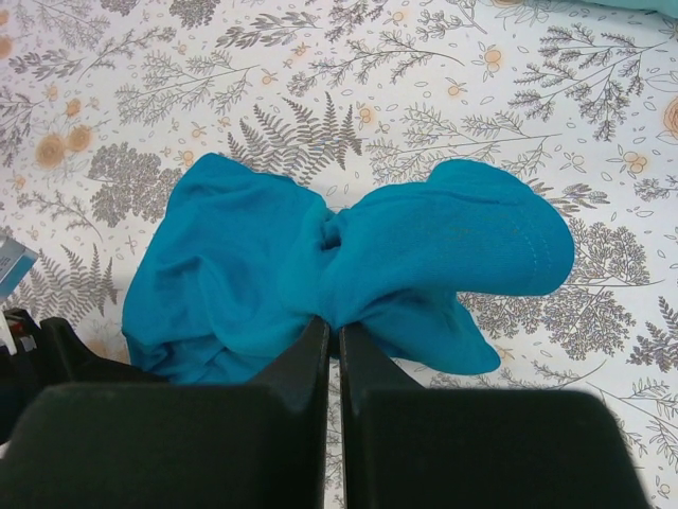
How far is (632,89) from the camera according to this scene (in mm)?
321

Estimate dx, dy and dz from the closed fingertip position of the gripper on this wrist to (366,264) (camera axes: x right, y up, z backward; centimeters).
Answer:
(1.1, 1.7, -0.1)

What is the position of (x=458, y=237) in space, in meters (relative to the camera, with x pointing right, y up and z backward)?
(0.044, 0.008, -0.156)

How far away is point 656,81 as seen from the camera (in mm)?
318

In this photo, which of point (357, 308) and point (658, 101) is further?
point (658, 101)

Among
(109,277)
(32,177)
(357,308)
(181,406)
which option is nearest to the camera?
(181,406)

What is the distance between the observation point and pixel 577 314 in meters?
0.316

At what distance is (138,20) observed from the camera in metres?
0.448

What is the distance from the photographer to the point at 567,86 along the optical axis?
0.333 metres

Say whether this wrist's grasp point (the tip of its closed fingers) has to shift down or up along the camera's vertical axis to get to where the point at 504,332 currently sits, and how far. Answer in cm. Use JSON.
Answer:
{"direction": "down", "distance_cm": 3.9}

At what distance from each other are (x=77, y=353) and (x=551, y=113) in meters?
0.403

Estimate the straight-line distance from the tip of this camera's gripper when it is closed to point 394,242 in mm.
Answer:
34

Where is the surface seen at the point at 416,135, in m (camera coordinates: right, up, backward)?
(0.067, 0.107, -0.360)

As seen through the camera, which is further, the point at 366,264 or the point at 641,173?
the point at 641,173

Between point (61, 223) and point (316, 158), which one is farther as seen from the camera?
point (61, 223)

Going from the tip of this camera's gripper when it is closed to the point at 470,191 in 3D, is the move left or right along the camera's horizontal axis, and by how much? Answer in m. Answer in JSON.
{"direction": "right", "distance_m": 0.053}

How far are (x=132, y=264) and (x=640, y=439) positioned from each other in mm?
461

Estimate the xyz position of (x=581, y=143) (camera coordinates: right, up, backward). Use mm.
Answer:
(192, 91, -327)

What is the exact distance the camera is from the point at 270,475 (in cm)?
4.0

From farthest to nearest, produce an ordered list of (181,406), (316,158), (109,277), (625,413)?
(109,277), (316,158), (625,413), (181,406)

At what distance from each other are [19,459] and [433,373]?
1.088 ft

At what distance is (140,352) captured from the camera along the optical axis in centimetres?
37.1

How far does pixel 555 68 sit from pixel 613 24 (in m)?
0.053

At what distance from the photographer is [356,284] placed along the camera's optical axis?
0.481 ft

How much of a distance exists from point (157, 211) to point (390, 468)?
43.6 centimetres

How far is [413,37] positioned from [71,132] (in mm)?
378

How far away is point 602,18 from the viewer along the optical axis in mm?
332
